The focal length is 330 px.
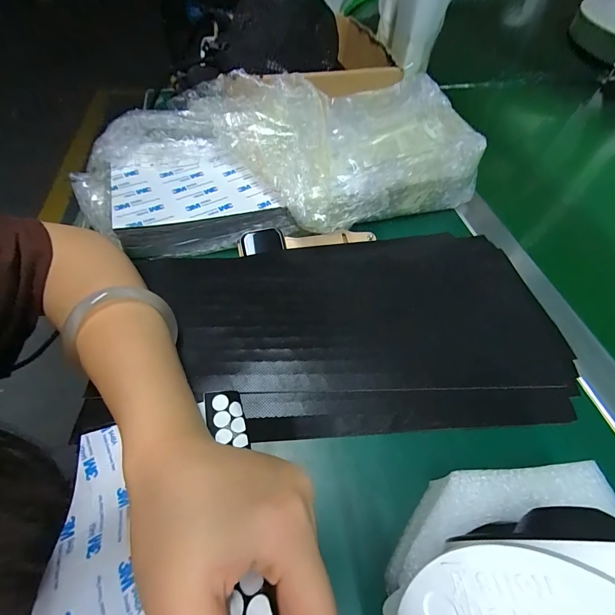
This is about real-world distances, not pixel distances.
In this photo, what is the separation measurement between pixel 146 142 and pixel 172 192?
0.07m

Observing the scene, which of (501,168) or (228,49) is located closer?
(228,49)

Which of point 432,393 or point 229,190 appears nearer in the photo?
point 432,393

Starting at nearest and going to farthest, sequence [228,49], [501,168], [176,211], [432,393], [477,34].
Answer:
[432,393]
[176,211]
[228,49]
[501,168]
[477,34]

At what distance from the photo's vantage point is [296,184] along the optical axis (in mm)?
285

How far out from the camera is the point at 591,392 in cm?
24.5

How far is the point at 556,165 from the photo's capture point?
2.353 ft

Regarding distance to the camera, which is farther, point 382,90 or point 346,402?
point 382,90

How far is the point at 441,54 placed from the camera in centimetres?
130.3

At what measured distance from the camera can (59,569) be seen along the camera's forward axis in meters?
0.15

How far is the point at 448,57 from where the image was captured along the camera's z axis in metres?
1.32

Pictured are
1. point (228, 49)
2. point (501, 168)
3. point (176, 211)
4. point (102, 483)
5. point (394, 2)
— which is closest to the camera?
point (102, 483)

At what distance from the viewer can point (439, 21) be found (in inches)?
16.47

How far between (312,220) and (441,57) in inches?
58.12

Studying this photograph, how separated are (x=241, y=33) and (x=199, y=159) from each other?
0.13 m

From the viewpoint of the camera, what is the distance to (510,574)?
0.08 m

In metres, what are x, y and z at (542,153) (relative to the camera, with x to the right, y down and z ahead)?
(0.507, -0.332, 0.731)

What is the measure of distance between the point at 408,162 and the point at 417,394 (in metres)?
0.20

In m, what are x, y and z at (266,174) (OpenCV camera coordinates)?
(-0.037, -0.117, 0.294)

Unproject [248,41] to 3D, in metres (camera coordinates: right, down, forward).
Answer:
(-0.061, -0.271, 0.341)

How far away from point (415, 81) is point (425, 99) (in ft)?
0.10

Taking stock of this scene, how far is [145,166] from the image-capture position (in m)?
0.31

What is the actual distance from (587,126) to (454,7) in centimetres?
83.5
